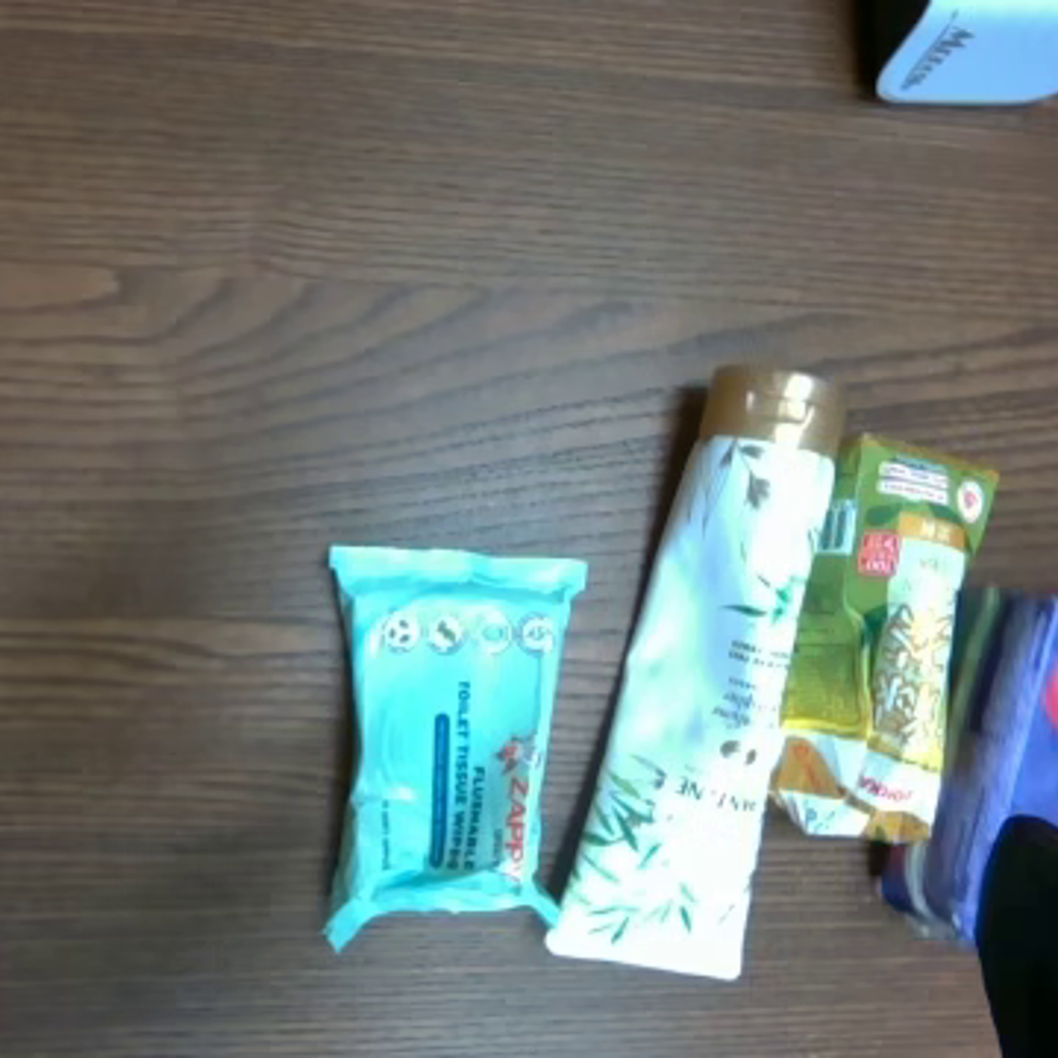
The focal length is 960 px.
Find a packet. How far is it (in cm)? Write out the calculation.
Position in the image: (454, 618)
Endpoints: (454, 910), (457, 554)
Span in pixels = sqrt((457 - 454)^2 + (910 - 554)^2) = 356 px
Physical span: about 11.6 cm
Distance = focal length * physical span / span in pixels = 960 * 11.6 / 356 = 31.3 cm
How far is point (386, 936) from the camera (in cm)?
33.0
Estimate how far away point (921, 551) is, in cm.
31.5
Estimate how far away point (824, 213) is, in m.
0.377
